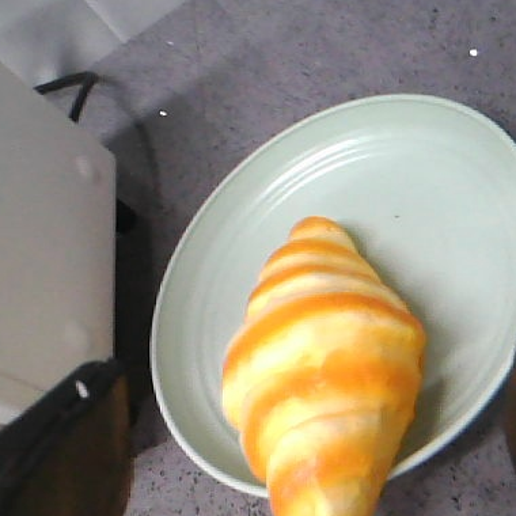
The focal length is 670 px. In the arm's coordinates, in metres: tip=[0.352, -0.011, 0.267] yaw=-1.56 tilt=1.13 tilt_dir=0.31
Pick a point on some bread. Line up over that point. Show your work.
Bread: at (323, 356)
Spot straight below the gripper: below the image
Gap right in the image ~ -0.048 m
Gap up in the image ~ 0.062 m
Image right, in the arm's axes = (cos(yaw), sin(yaw)) = (cos(-1.56), sin(-1.56)) = (0.011, -1.000)
Image up, in the arm's axes = (-sin(yaw), cos(yaw)) = (1.000, 0.011)
Move = gap right * image right + gap up * image up = -0.048 * (0.011, -1.000) + 0.062 * (1.000, 0.011) = (0.061, 0.049) m
Target = tip + move = (0.352, -0.011) + (0.061, 0.049) = (0.413, 0.038) m
Length of the move = sqrt(0.061**2 + 0.049**2) = 0.078 m
Lined up to begin with (within 0.02 m)? 0.078 >= 0.02, so no
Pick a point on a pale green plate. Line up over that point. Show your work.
Pale green plate: at (432, 189)
Spot straight below the gripper: below the image
Gap right in the image ~ -0.017 m
Gap up in the image ~ 0.163 m
Image right, in the arm's axes = (cos(yaw), sin(yaw)) = (cos(-1.56), sin(-1.56)) = (0.011, -1.000)
Image up, in the arm's axes = (-sin(yaw), cos(yaw)) = (1.000, 0.011)
Move = gap right * image right + gap up * image up = -0.017 * (0.011, -1.000) + 0.163 * (1.000, 0.011) = (0.163, 0.019) m
Target = tip + move = (0.352, -0.011) + (0.163, 0.019) = (0.515, 0.008) m
Length of the move = sqrt(0.163**2 + 0.019**2) = 0.164 m
Lined up to begin with (within 0.02 m)? 0.164 >= 0.02, so no
